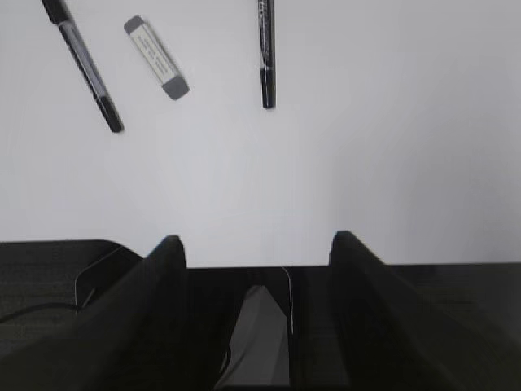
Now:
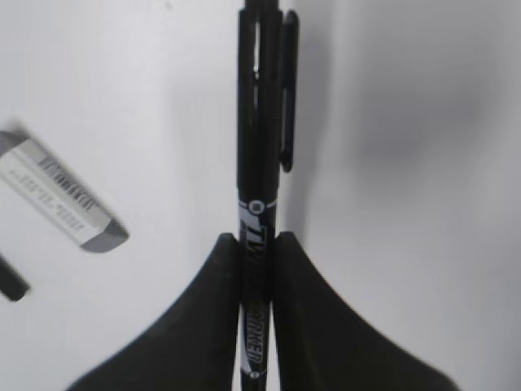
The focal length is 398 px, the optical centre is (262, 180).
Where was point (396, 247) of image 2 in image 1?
[345, 94]
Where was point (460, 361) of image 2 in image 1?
[405, 195]
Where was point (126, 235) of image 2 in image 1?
[188, 89]
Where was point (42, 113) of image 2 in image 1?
[159, 12]
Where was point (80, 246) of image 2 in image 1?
[162, 86]
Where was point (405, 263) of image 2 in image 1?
[353, 106]
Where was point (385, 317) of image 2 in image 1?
[345, 152]
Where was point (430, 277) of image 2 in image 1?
[370, 117]
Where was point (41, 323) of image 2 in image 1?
[125, 159]
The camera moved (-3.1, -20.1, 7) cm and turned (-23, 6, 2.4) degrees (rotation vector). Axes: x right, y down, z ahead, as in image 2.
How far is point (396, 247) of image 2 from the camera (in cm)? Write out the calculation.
Same point in image 1: (345, 94)
Lens distortion: small
With the camera's turn undone = (345, 94) rotated by (23, -6, -2.4) degrees = (306, -101)
Disparity in y = -101 - 247 = -348 px
Pixels from centre = -101 - 180 = -281 px
Depth = (focal length · move down - pixels from centre · move ahead) / disparity = (398 · (-20.1) - (-281) · 7) / (-348) = (-7999.8 - (-1967)) / (-348) = -6032.8 / (-348) = 17.3 cm
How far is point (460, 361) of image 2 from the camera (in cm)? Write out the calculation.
Same point in image 1: (405, 195)
Lens distortion: small
With the camera's turn undone = (405, 195) rotated by (23, -6, -2.4) degrees = (364, 25)
Disparity in y = 25 - 361 = -336 px
Pixels from centre = 25 - 180 = -155 px
Depth = (focal length · move down - pixels from centre · move ahead) / disparity = (398 · (-20.1) - (-155) · 7) / (-336) = (-7999.8 - (-1085)) / (-336) = -6914.8 / (-336) = 20.6 cm
